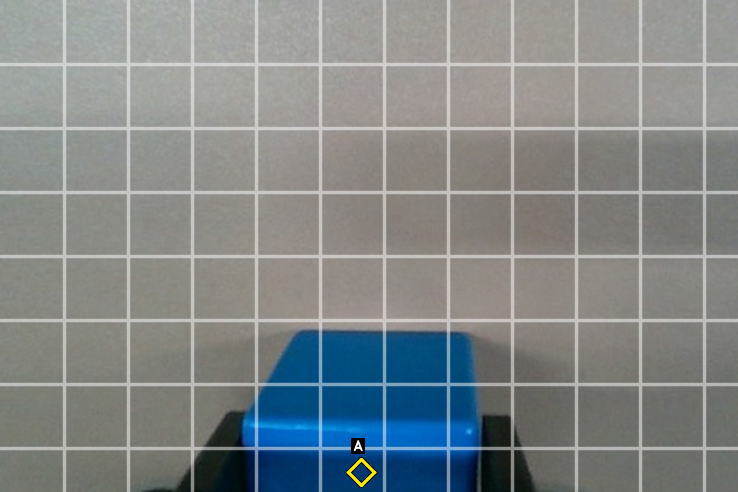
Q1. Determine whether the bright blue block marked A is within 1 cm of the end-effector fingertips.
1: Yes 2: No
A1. 2

